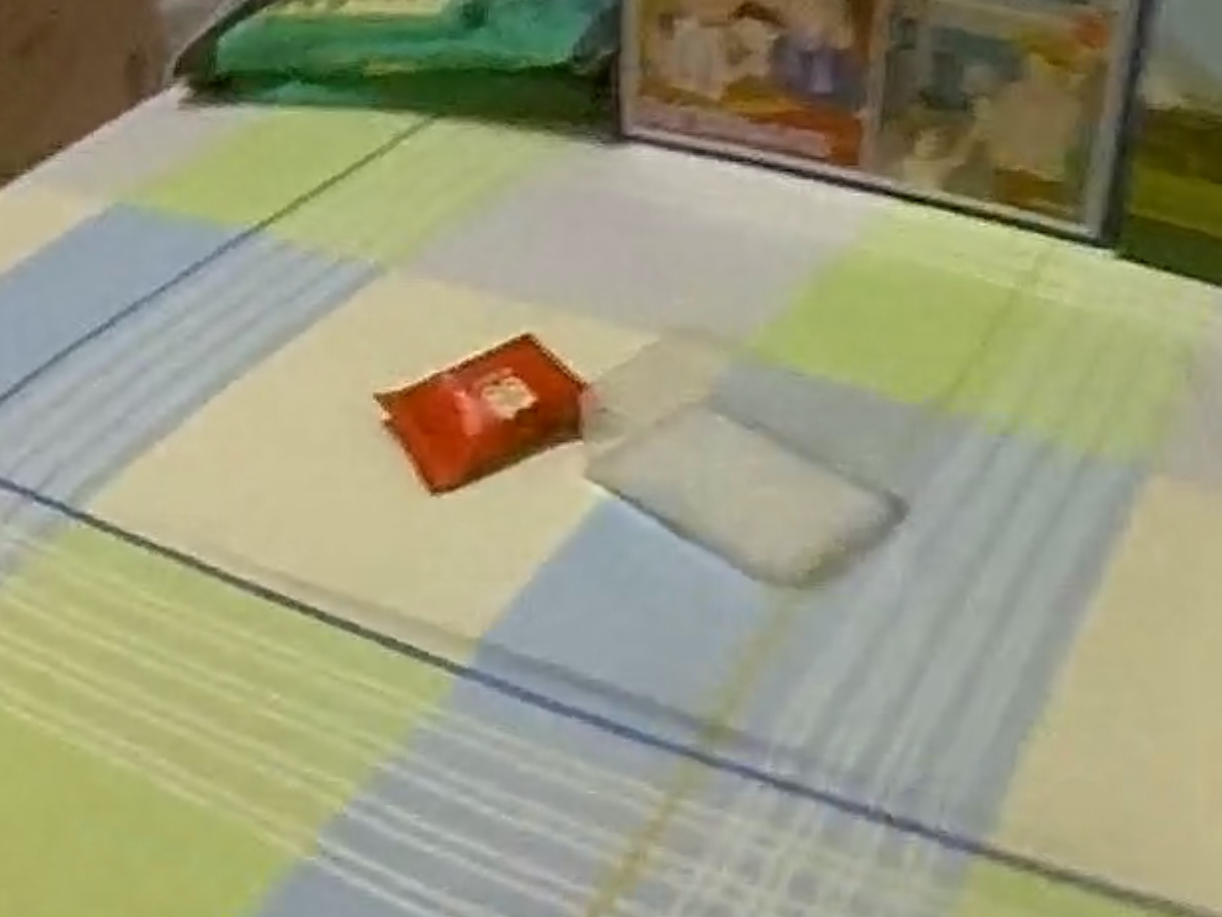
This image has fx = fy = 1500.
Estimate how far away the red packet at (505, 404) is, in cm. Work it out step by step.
Physical size ≈ 5.9 cm
Edge pixels: (402, 447), (575, 375)
Size in pixels = √((575 − 402)² + (447 − 375)²) = 187 px
Distance = focal length × physical size ÷ size in pixels = 1500 × 5.9 ÷ 187 = 47.3 cm
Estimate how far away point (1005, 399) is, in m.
0.498
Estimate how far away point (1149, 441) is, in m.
0.482
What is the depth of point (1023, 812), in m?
0.361
